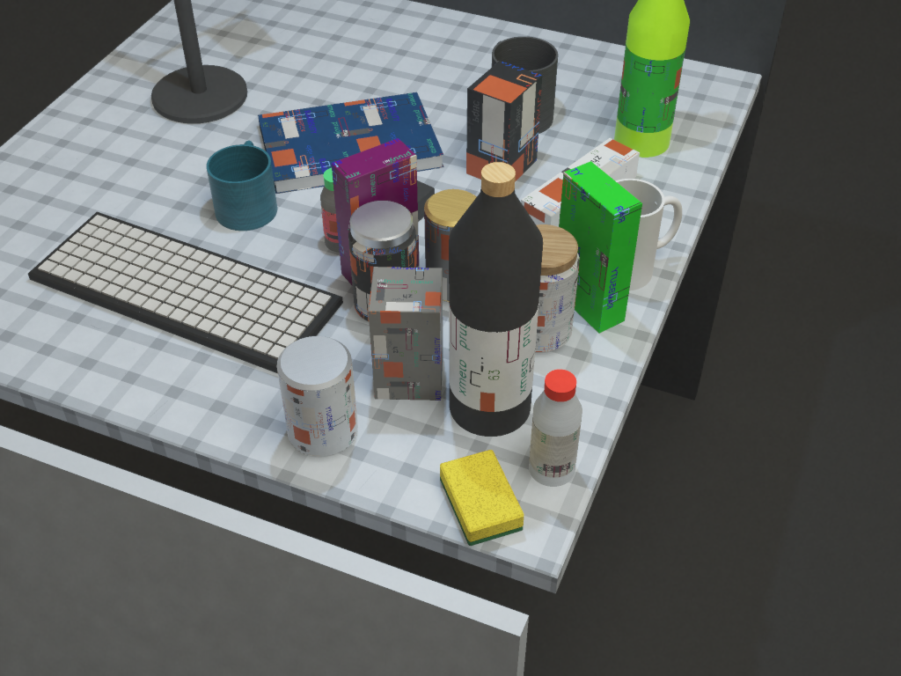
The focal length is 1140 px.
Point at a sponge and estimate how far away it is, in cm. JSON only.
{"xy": [481, 497], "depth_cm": 110.6}
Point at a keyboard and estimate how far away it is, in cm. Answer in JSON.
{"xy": [186, 290], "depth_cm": 132.8}
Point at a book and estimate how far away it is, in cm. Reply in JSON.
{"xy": [343, 135], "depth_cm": 153.7}
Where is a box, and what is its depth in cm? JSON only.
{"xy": [600, 242], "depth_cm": 122.0}
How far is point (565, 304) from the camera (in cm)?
123.0
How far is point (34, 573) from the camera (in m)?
1.18
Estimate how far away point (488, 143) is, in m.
1.45
